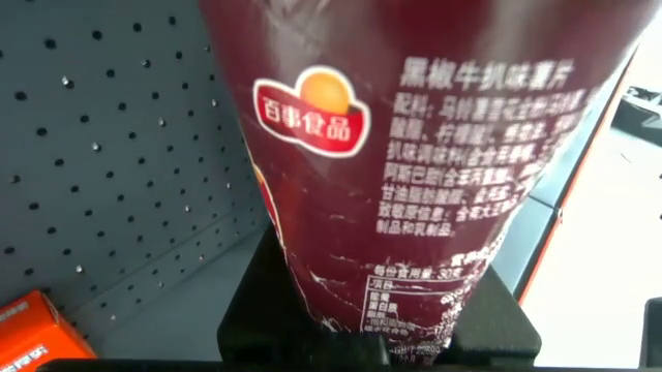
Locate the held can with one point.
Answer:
(415, 155)

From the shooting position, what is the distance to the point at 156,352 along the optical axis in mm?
294
